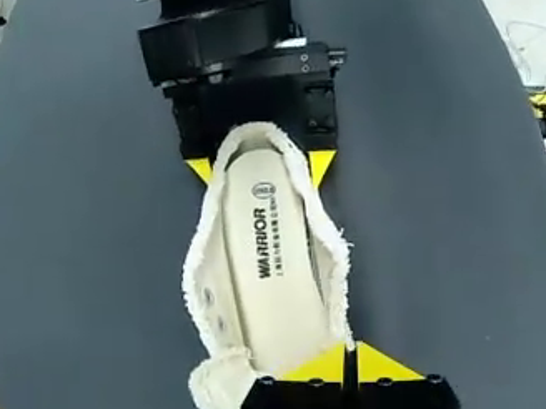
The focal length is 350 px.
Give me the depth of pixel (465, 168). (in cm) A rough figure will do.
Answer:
26 centimetres
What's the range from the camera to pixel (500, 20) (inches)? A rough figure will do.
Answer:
43 inches
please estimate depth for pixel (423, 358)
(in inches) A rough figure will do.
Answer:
10 inches
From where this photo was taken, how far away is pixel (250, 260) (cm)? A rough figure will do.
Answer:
25 centimetres
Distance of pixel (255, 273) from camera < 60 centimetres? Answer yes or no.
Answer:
yes
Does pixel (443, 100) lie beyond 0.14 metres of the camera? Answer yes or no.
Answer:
yes
